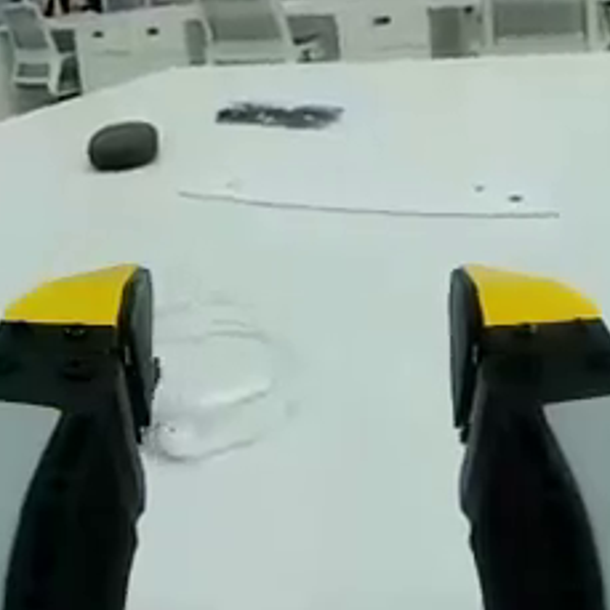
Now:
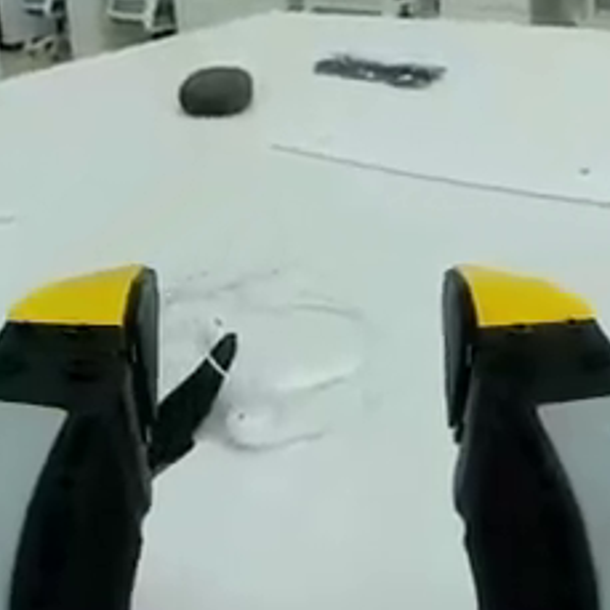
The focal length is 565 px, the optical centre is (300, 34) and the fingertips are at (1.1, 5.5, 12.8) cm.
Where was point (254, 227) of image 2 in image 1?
[167, 267]
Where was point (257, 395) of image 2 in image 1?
[183, 411]
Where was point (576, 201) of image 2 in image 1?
[471, 215]
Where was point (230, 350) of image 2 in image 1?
[156, 372]
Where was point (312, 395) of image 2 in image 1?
[238, 408]
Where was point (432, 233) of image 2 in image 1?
[337, 258]
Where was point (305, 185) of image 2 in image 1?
[213, 225]
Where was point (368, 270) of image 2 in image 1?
[280, 296]
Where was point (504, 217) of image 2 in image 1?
[405, 237]
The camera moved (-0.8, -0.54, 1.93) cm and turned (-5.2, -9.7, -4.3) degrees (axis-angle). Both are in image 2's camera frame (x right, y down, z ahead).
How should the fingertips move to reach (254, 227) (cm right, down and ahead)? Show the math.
Match in image 1: (167, 267)
Lens distortion: too large to triangulate
Estimated depth ≈ 31.8 cm
Right of the camera ≈ -2.7 cm
Down from the camera ≈ 11.4 cm
Offset = (right, down, depth) − fingertips = (-2.7, 11.4, 31.8) − (1.1, 5.5, 12.8) = (-3.8, 5.9, 19.0) cm
Between the fingers? no
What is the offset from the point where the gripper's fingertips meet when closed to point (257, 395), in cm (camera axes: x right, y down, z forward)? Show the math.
Match in image 1: (183, 411)
Lens distortion: too large to triangulate
Estimated depth ≈ 18.5 cm
Right of the camera ≈ -1.7 cm
Down from the camera ≈ 13.9 cm
Offset = (right, down, depth) − fingertips = (-1.7, 13.9, 18.5) − (1.1, 5.5, 12.8) = (-2.8, 8.4, 5.7) cm
Between the fingers? no
